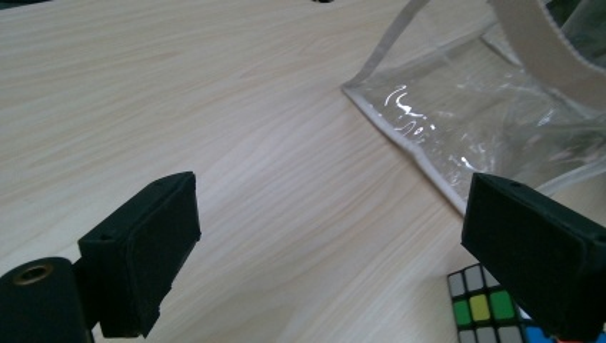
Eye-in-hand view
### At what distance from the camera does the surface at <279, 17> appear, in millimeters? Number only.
356

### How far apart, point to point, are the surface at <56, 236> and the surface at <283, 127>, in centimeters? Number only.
18.2

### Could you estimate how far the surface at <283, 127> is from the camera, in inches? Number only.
10.9

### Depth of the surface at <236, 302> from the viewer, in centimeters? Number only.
20.1

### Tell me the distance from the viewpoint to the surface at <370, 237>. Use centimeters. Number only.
24.1

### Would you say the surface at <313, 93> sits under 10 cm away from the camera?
No.

